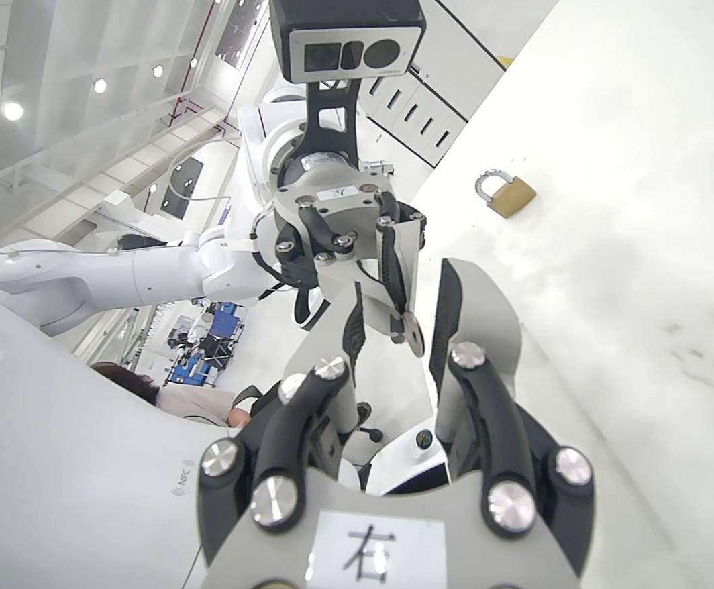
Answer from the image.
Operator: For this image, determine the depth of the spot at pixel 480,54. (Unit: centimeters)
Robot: The spot at pixel 480,54 appears at a camera distance of 179.1 centimeters.
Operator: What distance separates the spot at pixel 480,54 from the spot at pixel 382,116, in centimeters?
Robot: Measured point to point, the spot at pixel 480,54 and the spot at pixel 382,116 are 68.3 centimeters apart.
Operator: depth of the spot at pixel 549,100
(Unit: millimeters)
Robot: From the lens, the spot at pixel 549,100 is about 366 millimeters away.
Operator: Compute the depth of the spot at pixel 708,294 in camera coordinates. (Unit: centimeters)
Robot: Relative to the camera, the spot at pixel 708,294 sits at a depth of 16.3 centimeters.
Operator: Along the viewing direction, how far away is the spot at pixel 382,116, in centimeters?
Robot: The spot at pixel 382,116 has a depth from the camera of 203.9 centimeters.
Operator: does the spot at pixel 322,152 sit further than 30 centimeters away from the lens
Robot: No
